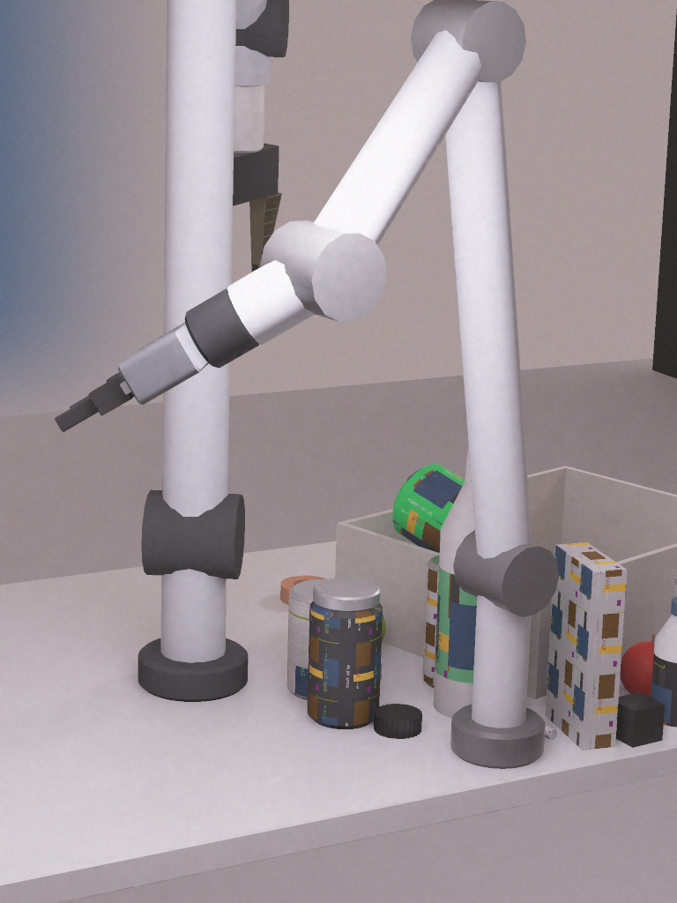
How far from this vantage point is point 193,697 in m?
1.998

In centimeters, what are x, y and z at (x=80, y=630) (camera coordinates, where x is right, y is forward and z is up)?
(-28.8, 220.1, -19.9)

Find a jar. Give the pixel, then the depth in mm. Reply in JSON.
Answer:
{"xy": [345, 652], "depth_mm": 1917}

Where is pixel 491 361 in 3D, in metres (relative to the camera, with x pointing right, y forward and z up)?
(0.136, 1.760, 0.081)

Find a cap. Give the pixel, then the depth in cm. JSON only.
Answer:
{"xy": [398, 720], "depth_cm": 192.1}

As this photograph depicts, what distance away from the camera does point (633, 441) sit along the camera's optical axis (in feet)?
21.496

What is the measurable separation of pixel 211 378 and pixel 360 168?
44.6 centimetres

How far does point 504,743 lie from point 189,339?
0.565 metres

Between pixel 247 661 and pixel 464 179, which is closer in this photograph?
pixel 464 179

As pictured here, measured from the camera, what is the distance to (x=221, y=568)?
1982mm

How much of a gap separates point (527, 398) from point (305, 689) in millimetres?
5197

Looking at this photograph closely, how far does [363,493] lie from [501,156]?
415.2cm

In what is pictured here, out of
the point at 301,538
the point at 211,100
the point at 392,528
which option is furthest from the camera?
the point at 301,538

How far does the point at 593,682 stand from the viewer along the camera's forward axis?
189.3 centimetres

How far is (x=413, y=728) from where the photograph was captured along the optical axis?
1927mm

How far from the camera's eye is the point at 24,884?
1620 millimetres

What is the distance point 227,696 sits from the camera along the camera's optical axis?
2.016 metres

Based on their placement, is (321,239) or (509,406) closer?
(321,239)

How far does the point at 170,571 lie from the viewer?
1995mm
